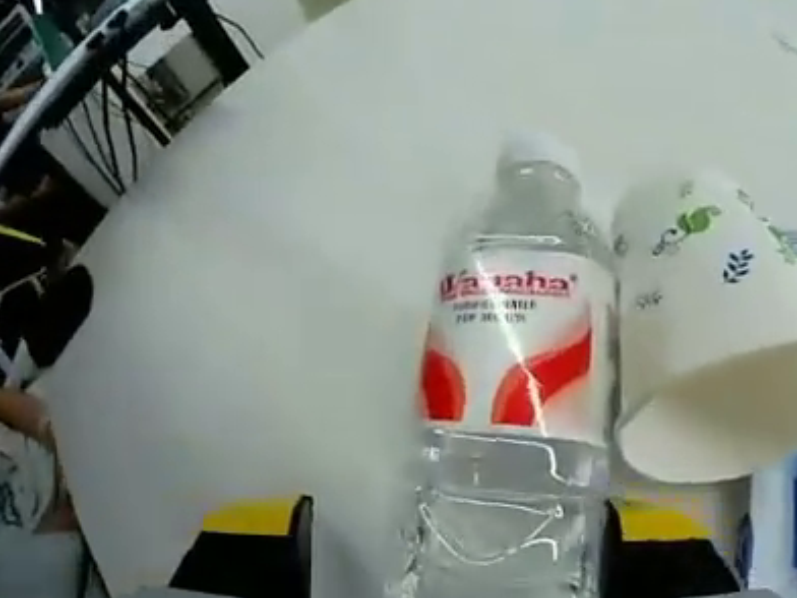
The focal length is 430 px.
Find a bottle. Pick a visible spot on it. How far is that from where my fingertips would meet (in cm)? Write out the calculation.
Where the fingertips would meet: at (487, 490), depth: about 12.8 cm
Bottle: at (537, 438), depth: about 8.9 cm
Forward = object depth - fingertip depth = 8.9 - 12.8 = -3.9 cm
Right of the fingertips: about 0.7 cm
Down from the fingertips: about -2.9 cm
Total distance = sqrt(forward^2 + right^2 + down^2) = sqrt((-3.9)^2 + 0.7^2 + (-2.9)^2) = 4.9 cm
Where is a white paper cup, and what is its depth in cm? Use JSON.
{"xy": [745, 363], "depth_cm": 7.0}
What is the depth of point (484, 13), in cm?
29.4
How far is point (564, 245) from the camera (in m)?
0.112
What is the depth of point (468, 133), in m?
0.219
